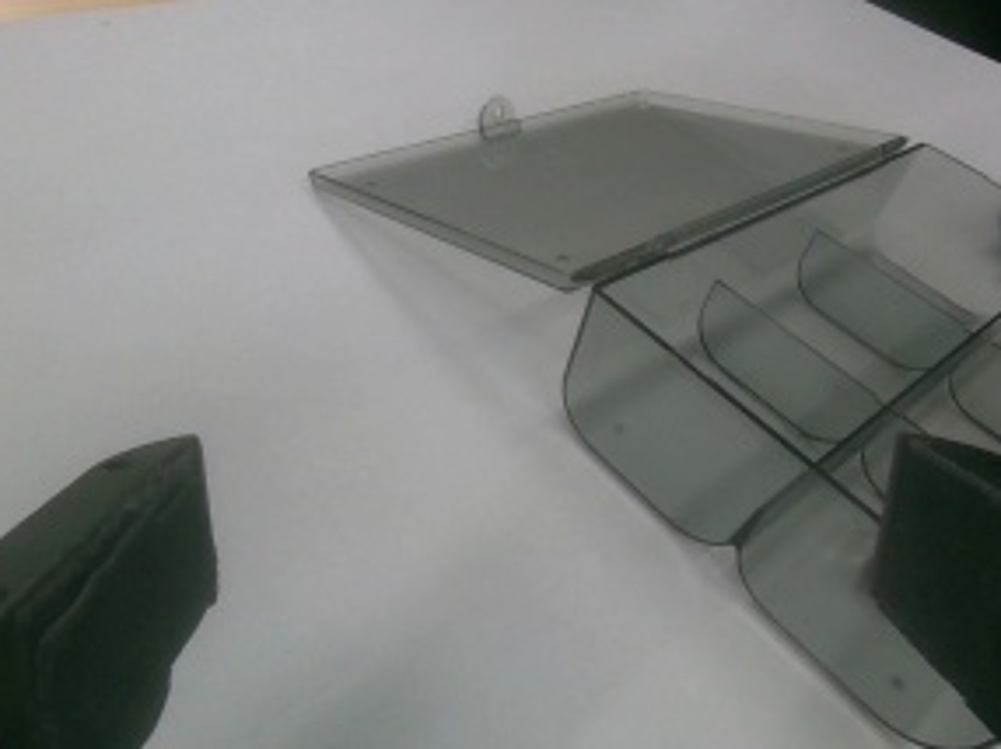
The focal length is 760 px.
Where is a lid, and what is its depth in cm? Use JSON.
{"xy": [575, 190], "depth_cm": 28.9}
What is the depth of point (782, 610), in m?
0.174
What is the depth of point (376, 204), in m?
0.246
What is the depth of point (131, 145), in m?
0.258
